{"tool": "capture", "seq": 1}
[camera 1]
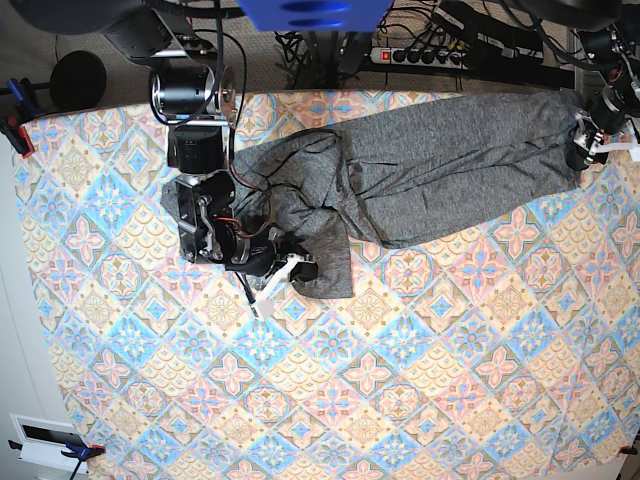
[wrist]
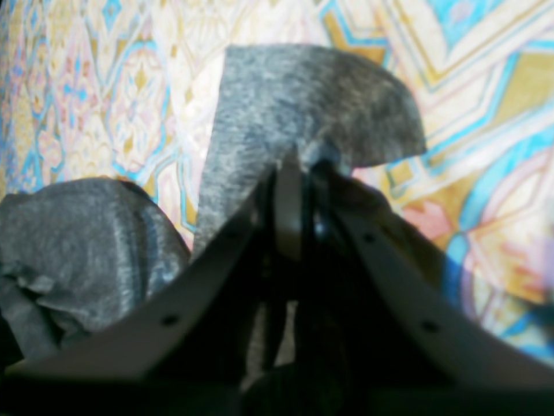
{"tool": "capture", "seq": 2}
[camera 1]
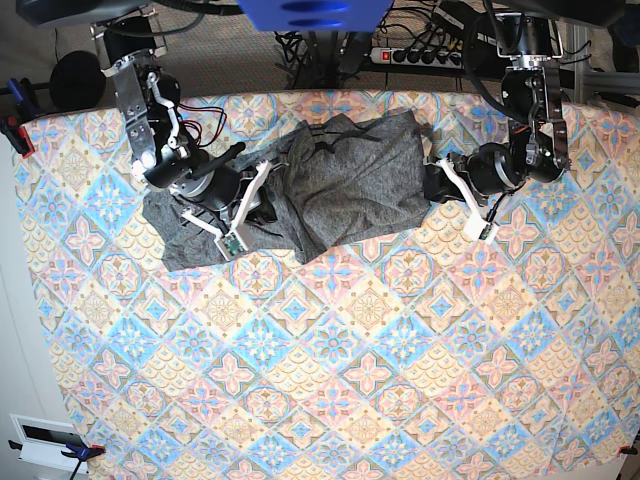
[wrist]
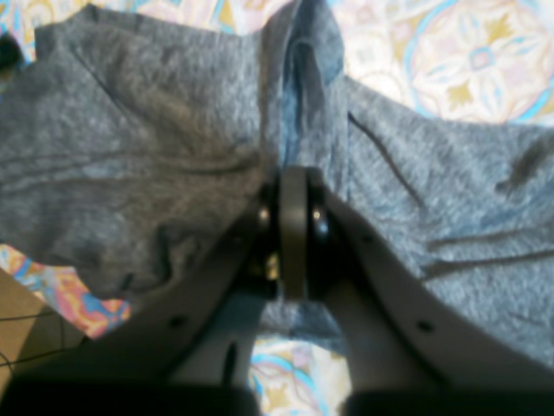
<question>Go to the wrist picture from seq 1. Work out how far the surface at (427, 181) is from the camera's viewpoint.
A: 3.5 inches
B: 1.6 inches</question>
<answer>A: 3.5 inches</answer>
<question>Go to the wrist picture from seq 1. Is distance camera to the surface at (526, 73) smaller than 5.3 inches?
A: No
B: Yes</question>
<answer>B: Yes</answer>
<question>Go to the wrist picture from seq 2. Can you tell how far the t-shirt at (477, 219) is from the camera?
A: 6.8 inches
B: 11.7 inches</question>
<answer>A: 6.8 inches</answer>
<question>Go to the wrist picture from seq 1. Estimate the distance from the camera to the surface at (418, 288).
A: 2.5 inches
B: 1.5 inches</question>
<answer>A: 2.5 inches</answer>
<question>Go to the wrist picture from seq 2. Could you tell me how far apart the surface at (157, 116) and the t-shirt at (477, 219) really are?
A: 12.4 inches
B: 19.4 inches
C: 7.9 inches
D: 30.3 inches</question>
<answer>C: 7.9 inches</answer>
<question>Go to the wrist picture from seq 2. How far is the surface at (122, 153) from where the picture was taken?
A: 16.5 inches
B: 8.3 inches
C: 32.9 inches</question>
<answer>B: 8.3 inches</answer>
